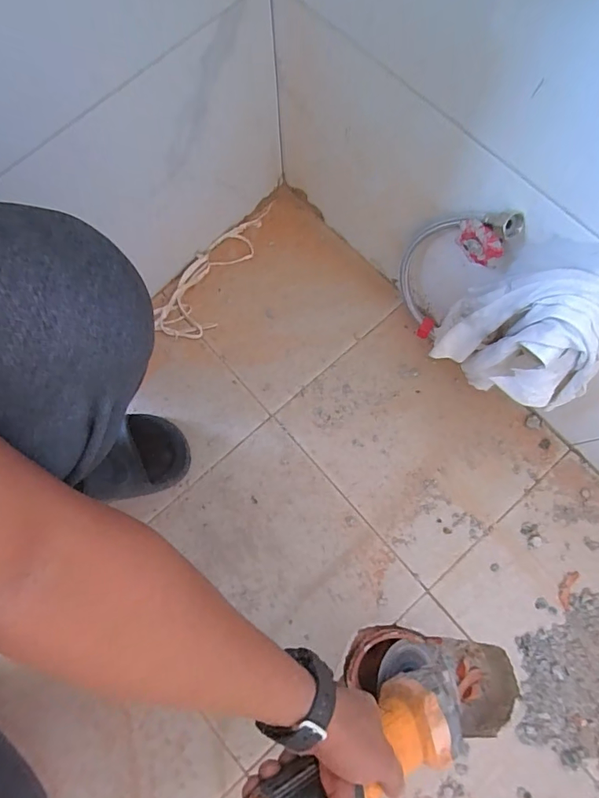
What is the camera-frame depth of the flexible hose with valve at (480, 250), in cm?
50.7
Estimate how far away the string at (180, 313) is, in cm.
64.1
